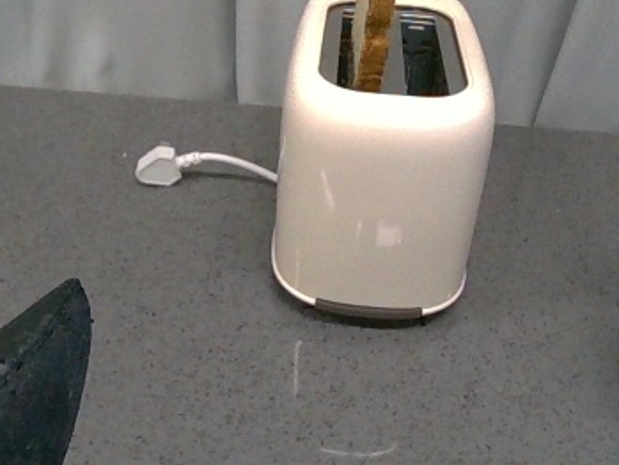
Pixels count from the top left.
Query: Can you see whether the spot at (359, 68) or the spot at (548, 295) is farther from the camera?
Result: Out of the spot at (359, 68) and the spot at (548, 295), the one further from the camera is the spot at (548, 295).
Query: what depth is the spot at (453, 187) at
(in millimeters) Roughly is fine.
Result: The photo places the spot at (453, 187) at a depth of 422 millimeters.
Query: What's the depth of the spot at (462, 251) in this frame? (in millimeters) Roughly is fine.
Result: The scene depth at the spot at (462, 251) is 465 millimeters.
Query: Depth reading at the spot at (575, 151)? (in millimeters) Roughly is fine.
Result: Seen from the camera, the spot at (575, 151) lies at a depth of 690 millimeters.
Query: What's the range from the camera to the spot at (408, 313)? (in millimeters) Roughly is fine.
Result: From where the picture was taken, the spot at (408, 313) is about 479 millimeters away.
